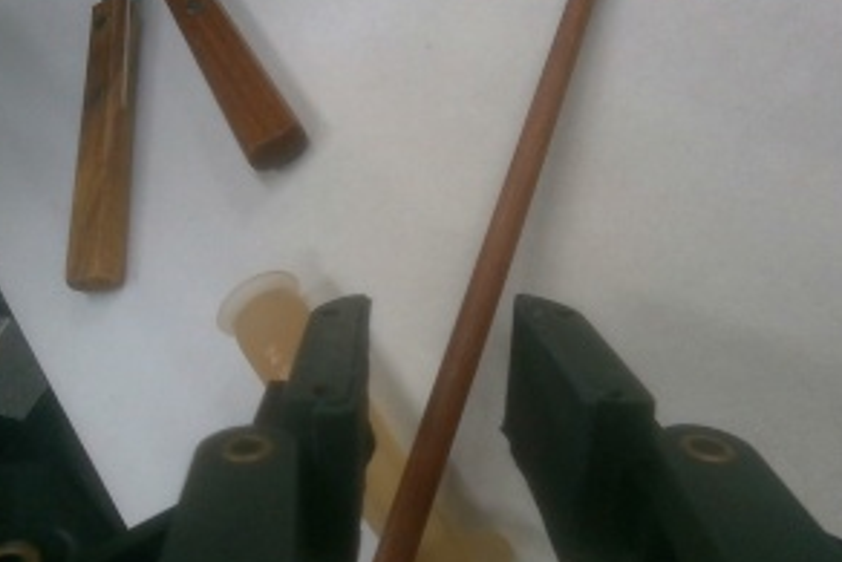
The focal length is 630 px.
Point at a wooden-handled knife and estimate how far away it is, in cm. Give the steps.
Position in the image: (105, 139)
Edges: (82, 122), (131, 125)
Size in pixels = √((131 − 82)² + (125 − 122)²) = 49 px
Real size ≈ 1.5 cm
Distance from the camera = focal length × real size / size in pixels = 630 × 1.5 / 49 = 19.3 cm
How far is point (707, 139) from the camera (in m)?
0.120
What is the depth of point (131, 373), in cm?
17.5
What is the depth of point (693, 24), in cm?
12.6
